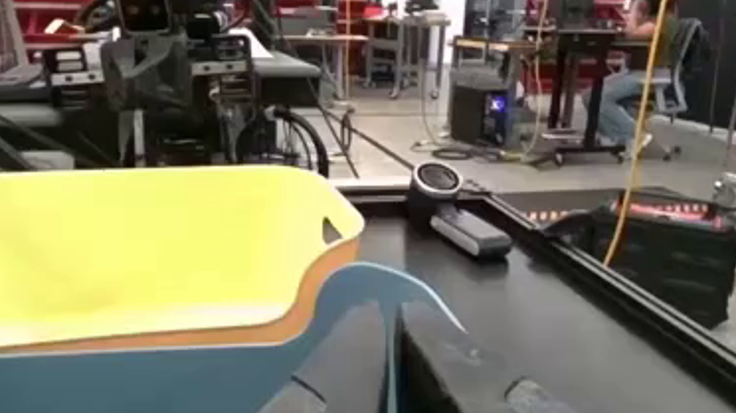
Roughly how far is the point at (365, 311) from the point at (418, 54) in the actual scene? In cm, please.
526.7 centimeters
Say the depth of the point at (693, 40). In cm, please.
477.6 centimeters
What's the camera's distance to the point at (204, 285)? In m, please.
0.526 meters
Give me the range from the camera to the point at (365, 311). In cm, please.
9.9 centimeters
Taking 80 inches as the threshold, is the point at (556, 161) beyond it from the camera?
Yes
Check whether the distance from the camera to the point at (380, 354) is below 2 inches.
No
